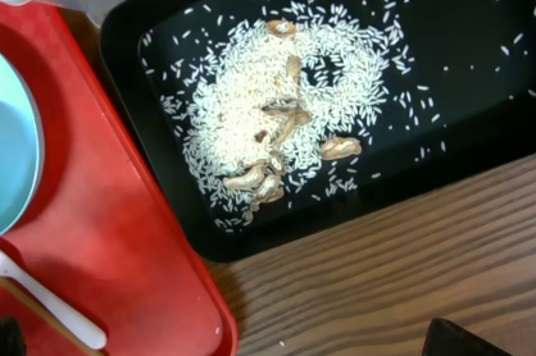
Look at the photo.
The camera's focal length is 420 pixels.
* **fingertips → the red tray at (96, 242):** 11 in
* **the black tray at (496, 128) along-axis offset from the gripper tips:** 7 in
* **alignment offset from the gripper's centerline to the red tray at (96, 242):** left 4 in / down 5 in
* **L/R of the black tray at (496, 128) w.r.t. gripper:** right
